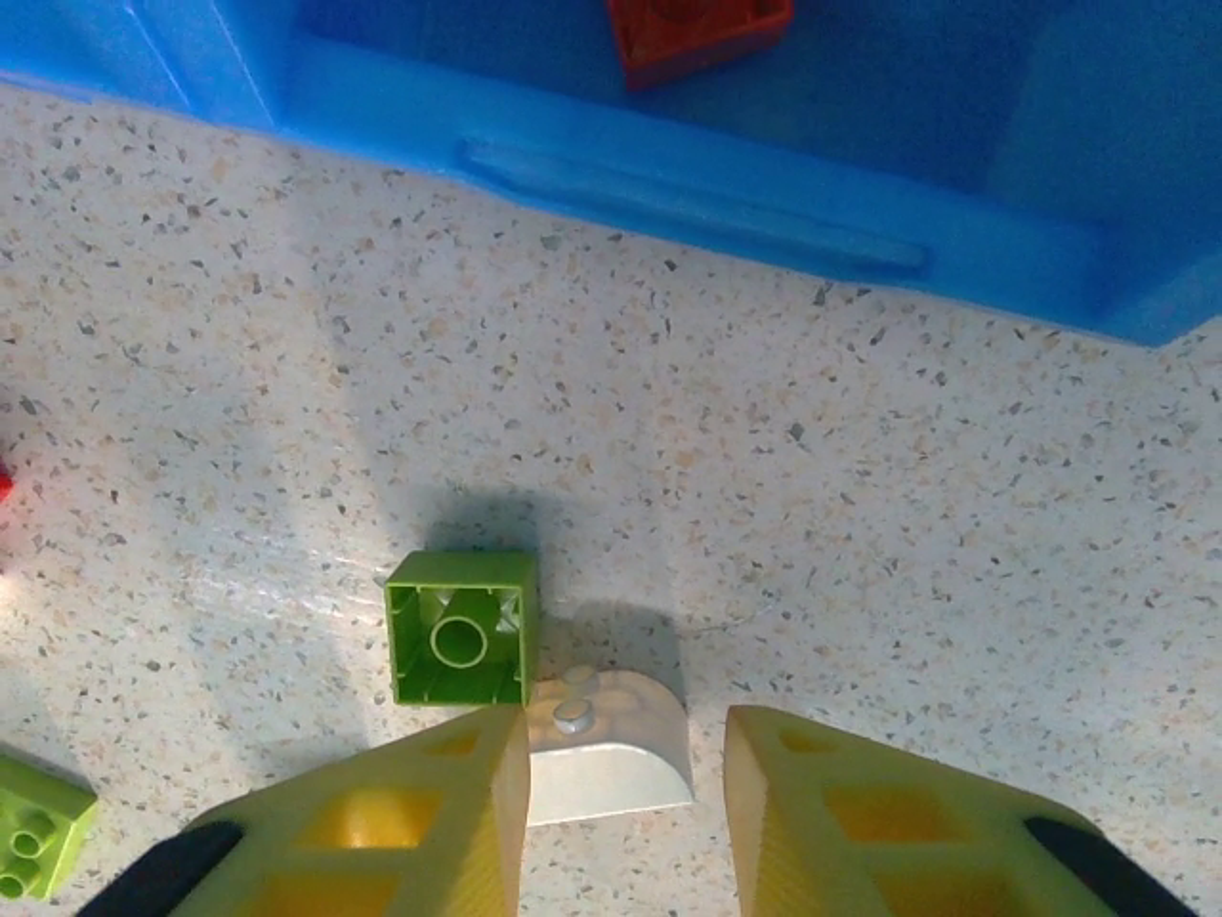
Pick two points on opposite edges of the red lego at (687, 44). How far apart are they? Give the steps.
Real size ≈ 3.1 cm
Edges: (617, 44), (772, 44)
Size in pixels = 772 - 617 = 155 px
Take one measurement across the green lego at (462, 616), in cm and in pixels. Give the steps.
Real size ≈ 3.5 cm
Edges: (462, 553), (462, 703)
Size in pixels = 703 - 553 = 150 px
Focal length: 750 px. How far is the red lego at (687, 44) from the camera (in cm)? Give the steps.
Depth = focal length * real size / size in pixels = 750 * 3.1 / 155 = 15.0 cm
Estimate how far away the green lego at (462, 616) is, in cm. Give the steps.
Depth = focal length * real size / size in pixels = 750 * 3.5 / 150 = 17.5 cm
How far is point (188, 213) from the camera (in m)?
0.17
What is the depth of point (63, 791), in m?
0.21
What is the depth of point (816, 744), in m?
0.08
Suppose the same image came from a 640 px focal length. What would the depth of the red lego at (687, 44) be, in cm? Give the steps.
Depth = focal length * real size / size in pixels = 640 * 3.1 / 155 = 12.8 cm
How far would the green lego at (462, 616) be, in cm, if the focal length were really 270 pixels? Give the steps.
Depth = focal length * real size / size in pixels = 270 * 3.5 / 150 = 6.3 cm
